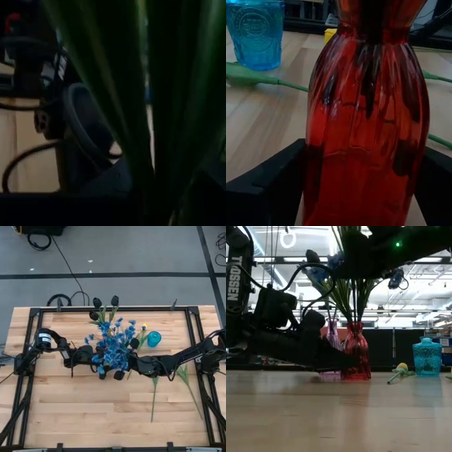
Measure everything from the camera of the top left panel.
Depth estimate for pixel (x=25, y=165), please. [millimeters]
approximately 342 mm
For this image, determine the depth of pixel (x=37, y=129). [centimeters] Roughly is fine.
approximately 30 cm
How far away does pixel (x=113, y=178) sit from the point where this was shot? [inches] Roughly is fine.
approximately 3 in
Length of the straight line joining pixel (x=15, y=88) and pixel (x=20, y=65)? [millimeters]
approximately 50 mm
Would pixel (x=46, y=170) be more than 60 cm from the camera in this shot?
no
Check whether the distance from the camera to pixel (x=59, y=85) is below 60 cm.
yes
